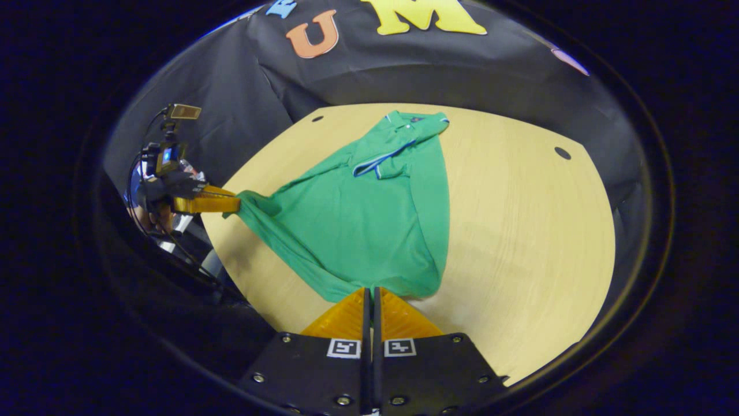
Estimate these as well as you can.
What's the distance between the green polo shirt at (369, 225) and the round wooden table at (519, 231)?
Options: 38.4 centimetres | 22.2 centimetres
22.2 centimetres
In this picture, how far from the camera is pixel (339, 91)?
Options: 170.1 centimetres | 61.7 centimetres | 102.5 centimetres
61.7 centimetres
What's the distance from my viewpoint to the round wooden table at (519, 231)?
Options: 19.7 centimetres | 10.6 centimetres | 36.4 centimetres | 5.7 centimetres
19.7 centimetres
